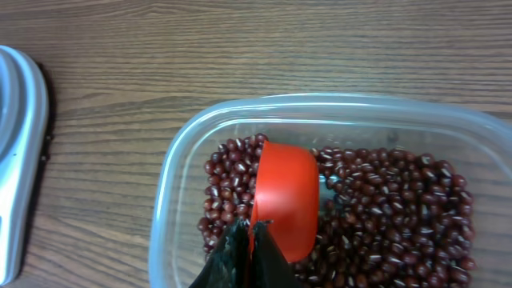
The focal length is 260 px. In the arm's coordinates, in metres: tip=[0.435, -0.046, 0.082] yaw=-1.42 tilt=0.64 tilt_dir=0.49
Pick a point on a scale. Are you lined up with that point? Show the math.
Scale: pixel (24, 96)
Spot straight below the gripper: (285, 214)
Error right in the picture ≈ -0.235 m
Error up in the picture ≈ 0.097 m
Picture right, in the arm's axes = (cos(yaw), sin(yaw)) = (cos(-1.42), sin(-1.42)) = (0.150, -0.989)
Picture up, in the arm's axes = (-sin(yaw), cos(yaw)) = (0.989, 0.150)
Move = error right · picture right + error up · picture up = -0.235 · (0.150, -0.989) + 0.097 · (0.989, 0.150) = (0.061, 0.247) m
Goal = tip + move = (0.435, -0.046) + (0.061, 0.247) = (0.496, 0.201) m
Length of the move = √(0.061² + 0.247²) = 0.254 m
Lined up (within 0.02 m)? 0.254 ≥ 0.02, so no
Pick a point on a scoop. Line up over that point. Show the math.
Scoop: pixel (285, 207)
Spot straight below the gripper: (285, 214)
Error right in the picture ≈ 0.007 m
Error up in the picture ≈ 0.009 m
Picture right, in the arm's axes = (cos(yaw), sin(yaw)) = (cos(-1.42), sin(-1.42)) = (0.150, -0.989)
Picture up, in the arm's axes = (-sin(yaw), cos(yaw)) = (0.989, 0.150)
Move = error right · picture right + error up · picture up = 0.007 · (0.150, -0.989) + 0.009 · (0.989, 0.150) = (0.010, -0.006) m
Goal = tip + move = (0.435, -0.046) + (0.010, -0.006) = (0.445, -0.052) m
Length of the move = √(0.010² + (-0.006)²) = 0.012 m
Lined up before the move (within 0.02 m)? 0.012 < 0.02, so yes
